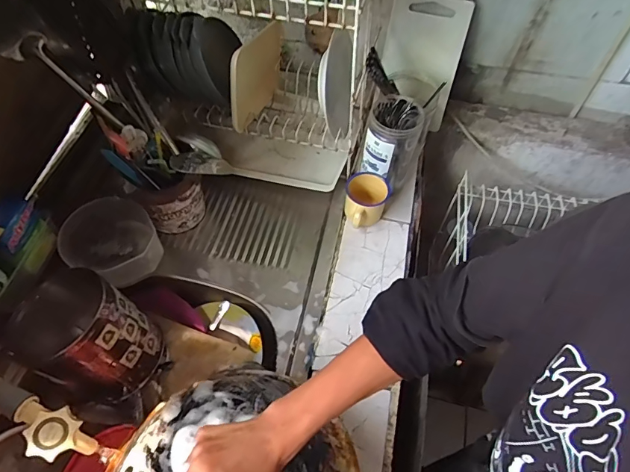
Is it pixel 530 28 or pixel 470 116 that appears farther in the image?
pixel 470 116

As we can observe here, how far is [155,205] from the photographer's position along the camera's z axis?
2.253ft

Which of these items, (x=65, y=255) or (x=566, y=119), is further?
(x=566, y=119)

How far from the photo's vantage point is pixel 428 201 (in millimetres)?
1055

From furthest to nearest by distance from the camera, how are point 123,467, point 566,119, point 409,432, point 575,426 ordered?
point 566,119 → point 409,432 → point 123,467 → point 575,426

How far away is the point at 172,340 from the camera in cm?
70.5

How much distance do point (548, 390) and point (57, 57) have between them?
0.808 m

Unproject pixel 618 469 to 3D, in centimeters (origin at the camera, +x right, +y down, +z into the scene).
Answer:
(17.1, 13.1, 23.7)

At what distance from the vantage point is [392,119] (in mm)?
672

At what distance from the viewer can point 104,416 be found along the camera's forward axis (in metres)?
0.653

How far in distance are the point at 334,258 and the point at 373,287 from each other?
0.084 metres

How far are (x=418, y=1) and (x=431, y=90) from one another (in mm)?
169

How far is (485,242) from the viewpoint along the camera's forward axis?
0.772 metres

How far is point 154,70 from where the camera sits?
2.432 ft

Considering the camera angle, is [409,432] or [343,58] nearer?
[409,432]

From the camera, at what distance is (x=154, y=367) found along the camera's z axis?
0.661m

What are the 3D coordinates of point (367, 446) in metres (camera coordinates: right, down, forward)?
(0.072, 0.288, 0.578)

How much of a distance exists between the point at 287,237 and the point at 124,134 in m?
0.310

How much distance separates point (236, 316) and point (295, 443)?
0.356m

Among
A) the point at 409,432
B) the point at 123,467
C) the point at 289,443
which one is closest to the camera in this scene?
the point at 289,443

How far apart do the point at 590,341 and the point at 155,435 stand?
434mm

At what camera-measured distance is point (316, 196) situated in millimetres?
841

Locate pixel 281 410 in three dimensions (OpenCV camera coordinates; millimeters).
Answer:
(-33, 167, 403)
